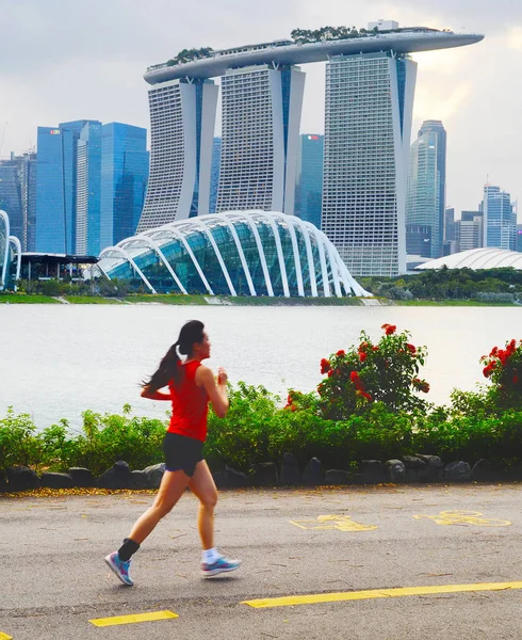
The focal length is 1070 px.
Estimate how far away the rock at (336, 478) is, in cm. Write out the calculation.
Edge pixels: (324, 477), (351, 477)
Actual size ≈ 32.0 cm
Size in pixels = 351 - 324 = 27 px
Depth = focal length × actual size / size in pixels = 1070 × 32.0 / 27 = 1268.1 cm
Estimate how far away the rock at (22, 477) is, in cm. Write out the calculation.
Edge pixels: (7, 478), (39, 478)
Actual size ≈ 36.1 cm
Size in pixels = 39 - 7 = 32 px
Depth = focal length × actual size / size in pixels = 1070 × 36.1 / 32 = 1207.1 cm
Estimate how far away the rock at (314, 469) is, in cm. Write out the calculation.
Edge pixels: (313, 457), (313, 485)
Actual size ≈ 34.4 cm
Size in pixels = 485 - 457 = 28 px
Depth = focal length × actual size / size in pixels = 1070 × 34.4 / 28 = 1314.6 cm
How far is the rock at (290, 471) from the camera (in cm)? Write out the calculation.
Edge pixels: (290, 453), (290, 486)
Actual size ≈ 39.1 cm
Size in pixels = 486 - 453 = 33 px
Depth = focal length × actual size / size in pixels = 1070 × 39.1 / 33 = 1267.8 cm
